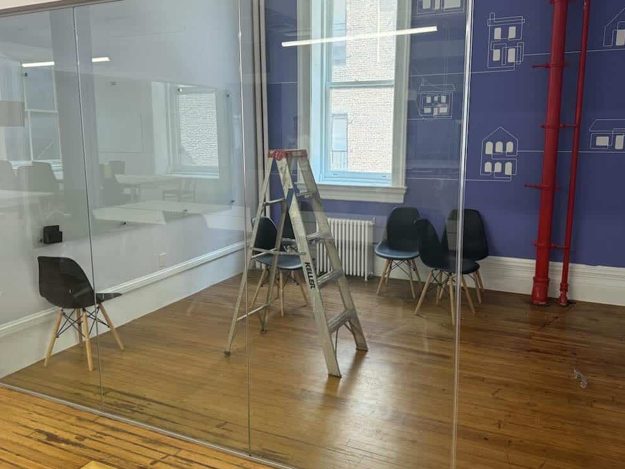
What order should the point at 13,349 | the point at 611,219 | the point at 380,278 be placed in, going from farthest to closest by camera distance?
the point at 611,219, the point at 13,349, the point at 380,278

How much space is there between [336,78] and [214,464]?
186 cm

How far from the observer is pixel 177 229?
2.70 m

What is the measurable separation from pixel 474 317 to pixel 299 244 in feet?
7.60

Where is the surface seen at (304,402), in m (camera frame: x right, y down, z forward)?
(-0.04, 0.77, 2.49)

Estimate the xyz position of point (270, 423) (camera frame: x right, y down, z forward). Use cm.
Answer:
(-20, 90, 261)

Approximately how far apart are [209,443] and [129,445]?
0.40m

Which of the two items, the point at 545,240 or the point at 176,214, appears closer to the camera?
the point at 176,214

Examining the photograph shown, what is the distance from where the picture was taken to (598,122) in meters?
4.50

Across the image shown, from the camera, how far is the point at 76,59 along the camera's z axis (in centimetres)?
286

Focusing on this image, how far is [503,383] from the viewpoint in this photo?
332cm

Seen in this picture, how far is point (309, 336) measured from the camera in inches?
95.2

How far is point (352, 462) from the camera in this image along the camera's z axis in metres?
2.42

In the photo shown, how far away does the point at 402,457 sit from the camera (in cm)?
233

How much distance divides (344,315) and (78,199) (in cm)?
170

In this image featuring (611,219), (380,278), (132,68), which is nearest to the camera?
(380,278)

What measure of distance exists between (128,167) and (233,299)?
0.89 meters

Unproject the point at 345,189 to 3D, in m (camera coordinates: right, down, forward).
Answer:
(0.14, -0.19, 2.24)

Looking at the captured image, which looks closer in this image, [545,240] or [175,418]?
[175,418]

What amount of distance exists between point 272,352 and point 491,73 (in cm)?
349

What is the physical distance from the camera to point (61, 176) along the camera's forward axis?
10.0ft

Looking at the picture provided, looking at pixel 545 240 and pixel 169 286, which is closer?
pixel 169 286

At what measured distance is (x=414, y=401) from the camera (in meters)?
2.26
